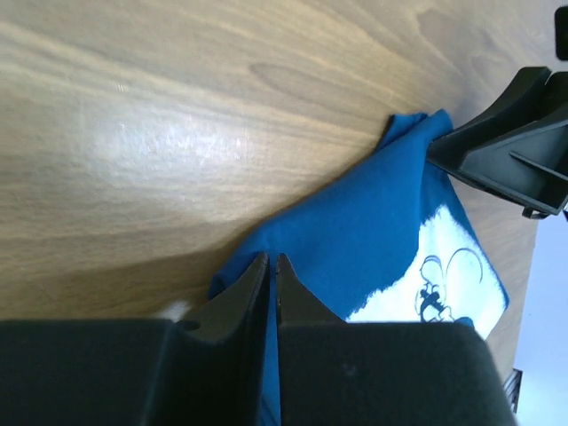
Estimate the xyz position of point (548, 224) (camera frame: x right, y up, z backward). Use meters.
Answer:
(0.495, -0.014, -0.647)

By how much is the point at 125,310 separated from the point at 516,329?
732 millimetres

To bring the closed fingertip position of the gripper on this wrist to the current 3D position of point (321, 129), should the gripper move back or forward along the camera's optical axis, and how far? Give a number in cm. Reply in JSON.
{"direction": "forward", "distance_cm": 3.7}

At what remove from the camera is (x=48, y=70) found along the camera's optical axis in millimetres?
101

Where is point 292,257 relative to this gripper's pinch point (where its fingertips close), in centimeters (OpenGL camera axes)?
(0.9, 0.0, -1.4)

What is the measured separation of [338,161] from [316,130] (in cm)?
2.6

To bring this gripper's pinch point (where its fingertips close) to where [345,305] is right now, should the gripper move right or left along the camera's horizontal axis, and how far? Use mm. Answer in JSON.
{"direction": "right", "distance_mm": 37}

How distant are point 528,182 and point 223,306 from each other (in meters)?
0.229

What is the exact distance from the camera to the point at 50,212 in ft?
0.348

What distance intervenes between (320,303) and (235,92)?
0.322ft

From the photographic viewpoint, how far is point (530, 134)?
0.703 ft

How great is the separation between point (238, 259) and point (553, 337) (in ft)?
2.497

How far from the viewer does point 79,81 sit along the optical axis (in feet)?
0.349

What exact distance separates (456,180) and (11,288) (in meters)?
0.337

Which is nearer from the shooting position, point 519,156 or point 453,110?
point 519,156

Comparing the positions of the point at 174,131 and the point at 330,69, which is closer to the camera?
the point at 174,131

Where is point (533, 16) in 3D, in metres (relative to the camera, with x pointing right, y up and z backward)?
(0.307, 0.249, -0.427)

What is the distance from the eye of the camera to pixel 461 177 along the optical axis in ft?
0.875

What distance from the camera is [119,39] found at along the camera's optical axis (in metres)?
0.112

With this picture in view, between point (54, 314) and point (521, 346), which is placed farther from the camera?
point (521, 346)

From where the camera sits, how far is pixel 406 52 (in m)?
0.235

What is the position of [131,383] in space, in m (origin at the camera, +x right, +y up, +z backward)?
(-0.013, -0.014, -0.030)

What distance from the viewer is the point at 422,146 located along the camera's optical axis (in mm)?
234

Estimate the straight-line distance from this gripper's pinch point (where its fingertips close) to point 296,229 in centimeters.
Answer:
2.6

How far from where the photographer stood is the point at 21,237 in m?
0.102

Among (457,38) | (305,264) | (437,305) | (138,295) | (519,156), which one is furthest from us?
(457,38)

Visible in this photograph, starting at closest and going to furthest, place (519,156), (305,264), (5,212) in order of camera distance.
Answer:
(5,212)
(305,264)
(519,156)
